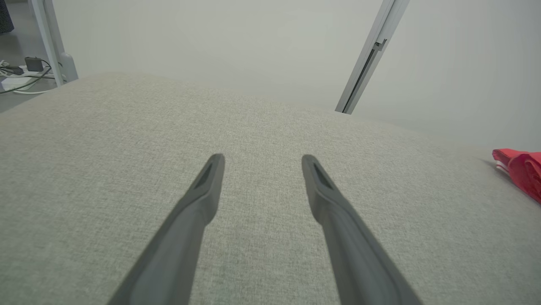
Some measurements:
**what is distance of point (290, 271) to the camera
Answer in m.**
0.154

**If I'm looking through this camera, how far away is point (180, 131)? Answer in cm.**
25.8

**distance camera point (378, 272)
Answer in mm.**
54

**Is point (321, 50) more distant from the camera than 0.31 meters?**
yes

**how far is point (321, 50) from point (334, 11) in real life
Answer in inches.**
4.3

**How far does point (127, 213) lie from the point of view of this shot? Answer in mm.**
160

